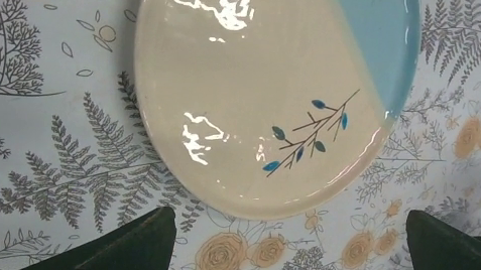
Q: Can you tell me the distance from the gripper's fingers to the plate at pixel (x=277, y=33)? In cm, please. Return JSON.
A: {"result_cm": 13.3}
